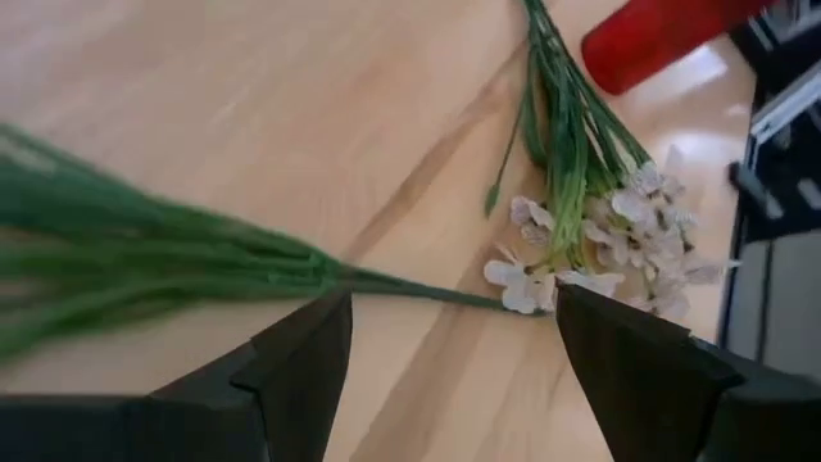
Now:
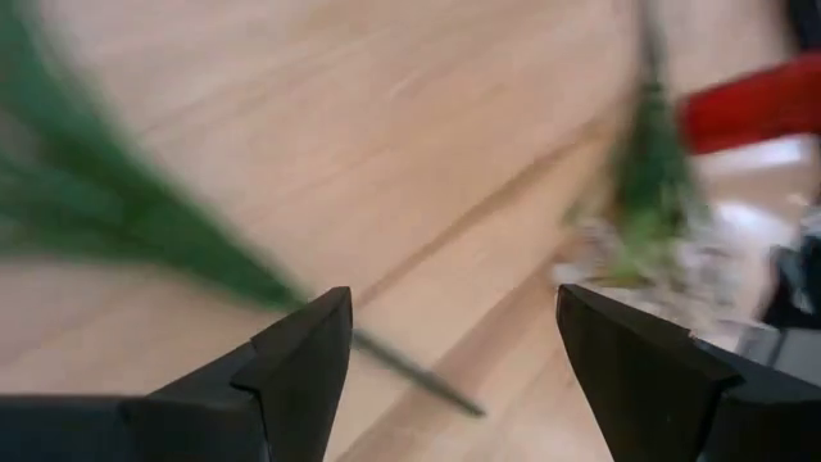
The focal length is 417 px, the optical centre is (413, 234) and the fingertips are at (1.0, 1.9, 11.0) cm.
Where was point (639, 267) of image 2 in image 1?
[588, 234]
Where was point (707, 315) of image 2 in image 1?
[673, 265]
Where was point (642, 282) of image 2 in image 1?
[598, 249]
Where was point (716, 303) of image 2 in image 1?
[680, 249]
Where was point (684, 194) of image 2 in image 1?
[612, 139]
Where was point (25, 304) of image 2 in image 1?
out of view
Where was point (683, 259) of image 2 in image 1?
[629, 213]
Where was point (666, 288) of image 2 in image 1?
[624, 248]
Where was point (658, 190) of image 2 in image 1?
[582, 144]
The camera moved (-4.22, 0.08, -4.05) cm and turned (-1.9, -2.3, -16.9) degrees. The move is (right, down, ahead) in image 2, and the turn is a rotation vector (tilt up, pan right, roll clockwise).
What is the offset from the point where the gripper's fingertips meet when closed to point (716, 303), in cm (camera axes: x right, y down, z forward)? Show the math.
Same point in image 1: (680, 249)
Lens distortion: small
With the camera's turn undone = (680, 249) rotated by (1.9, 2.3, 16.9) degrees = (689, 317)
Shift in x = 689 - 716 = -27 px
Pixels from centre = 689 - 413 = 276 px
Depth = (focal length * move right - pixels from centre * move ahead) / shift = (417 * (-4.22) - 276 * (-4.05)) / (-27) = (-1759.74 - (-1117.8)) / (-27) = -641.94 / (-27) = 23.8 cm
Right of the camera: about 17.5 cm
Down from the camera: about 3.9 cm
From the fingertips = (right, down, depth) - fingertips = (17.5, 3.9, 23.8) - (1.0, 1.9, 11.0) = (16.5, 2.0, 12.8) cm
If I closed now, would that point be between the fingertips? no
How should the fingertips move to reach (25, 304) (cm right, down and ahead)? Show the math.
Same point in image 1: out of view, so can't triangulate
Depth by eye: about 11.9 cm
Right of the camera = (x - centre x) * depth / focal length = (25 - 413) * 11.9 / 417 = -11.1 cm
Down from the camera = (y - centre y) * depth / focal length = (304 - 234) * 11.9 / 417 = 2.0 cm
From the fingertips = (right, down, depth) - fingertips = (-11.1, 2.0, 11.9) - (1.0, 1.9, 11.0) = (-12.1, 0.1, 0.9) cm
If I closed now, would that point be between the fingertips? no
